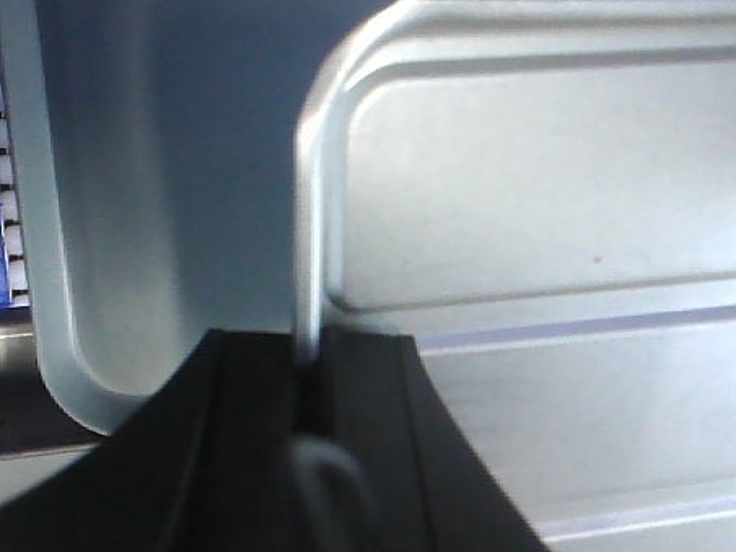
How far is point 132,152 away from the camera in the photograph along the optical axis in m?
0.26

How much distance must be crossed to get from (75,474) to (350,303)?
6.1 centimetres

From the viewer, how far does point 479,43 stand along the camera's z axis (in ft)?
0.41

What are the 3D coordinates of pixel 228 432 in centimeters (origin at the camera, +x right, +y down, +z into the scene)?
(-1.6, 1.8, 9.2)

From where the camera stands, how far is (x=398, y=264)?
13.1 cm

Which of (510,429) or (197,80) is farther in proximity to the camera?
(197,80)

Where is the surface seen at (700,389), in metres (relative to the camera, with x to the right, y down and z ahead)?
(0.064, 0.022, 0.167)

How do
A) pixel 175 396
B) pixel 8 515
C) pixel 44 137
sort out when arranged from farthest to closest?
pixel 44 137 → pixel 175 396 → pixel 8 515

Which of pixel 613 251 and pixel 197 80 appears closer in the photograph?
pixel 613 251

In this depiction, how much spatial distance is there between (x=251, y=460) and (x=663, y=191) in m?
0.09

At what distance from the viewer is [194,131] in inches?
10.55

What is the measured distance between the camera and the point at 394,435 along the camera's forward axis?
0.301ft

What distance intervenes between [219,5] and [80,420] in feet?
0.47

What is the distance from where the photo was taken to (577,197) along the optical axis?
140 millimetres

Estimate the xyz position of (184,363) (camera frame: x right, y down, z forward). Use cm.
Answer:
(-2.4, 1.1, 10.4)

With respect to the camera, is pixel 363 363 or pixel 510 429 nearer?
pixel 363 363

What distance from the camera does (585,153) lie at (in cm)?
13.8

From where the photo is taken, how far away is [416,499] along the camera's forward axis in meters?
0.08

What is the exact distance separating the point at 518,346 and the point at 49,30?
0.626 ft

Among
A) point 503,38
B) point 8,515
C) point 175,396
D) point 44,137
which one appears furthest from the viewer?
point 44,137

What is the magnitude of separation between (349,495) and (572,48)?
0.08 meters

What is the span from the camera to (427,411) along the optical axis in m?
0.10

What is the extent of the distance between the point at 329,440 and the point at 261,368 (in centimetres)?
2.0
